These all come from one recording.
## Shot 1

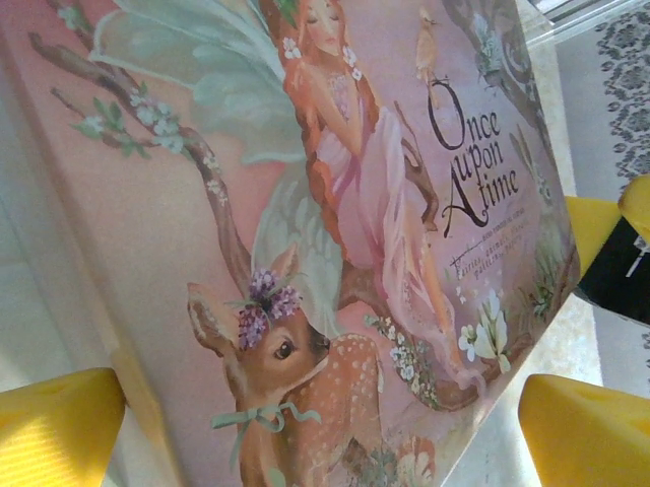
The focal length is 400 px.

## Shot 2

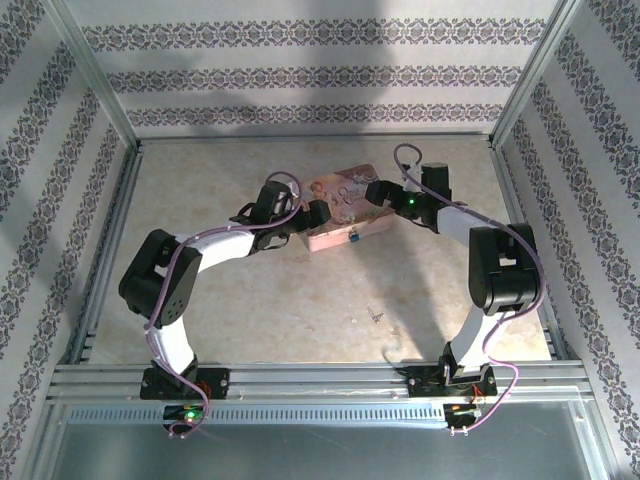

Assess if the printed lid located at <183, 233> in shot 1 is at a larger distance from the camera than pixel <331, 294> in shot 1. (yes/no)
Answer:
No.
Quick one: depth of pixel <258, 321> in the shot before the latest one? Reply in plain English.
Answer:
Relative to the camera, pixel <258, 321> in the shot before the latest one sits at a depth of 8.4 centimetres.
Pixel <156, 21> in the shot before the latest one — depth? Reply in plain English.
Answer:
Relative to the camera, pixel <156, 21> in the shot before the latest one sits at a depth of 7.8 centimetres.
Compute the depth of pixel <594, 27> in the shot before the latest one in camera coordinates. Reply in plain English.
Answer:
From where the picture was taken, pixel <594, 27> in the shot before the latest one is about 57.3 centimetres away.
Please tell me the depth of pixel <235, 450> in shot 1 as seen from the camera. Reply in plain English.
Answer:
Along the camera's viewing axis, pixel <235, 450> in shot 1 is 7.8 centimetres out.
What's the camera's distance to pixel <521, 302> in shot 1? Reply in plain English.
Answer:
From the lens, pixel <521, 302> in shot 1 is about 17.0 centimetres away.
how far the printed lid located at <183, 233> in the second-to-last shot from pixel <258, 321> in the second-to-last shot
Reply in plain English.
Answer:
Pixel <258, 321> in the second-to-last shot lies at a distance from the printed lid located at <183, 233> in the second-to-last shot of about 2.4 centimetres.
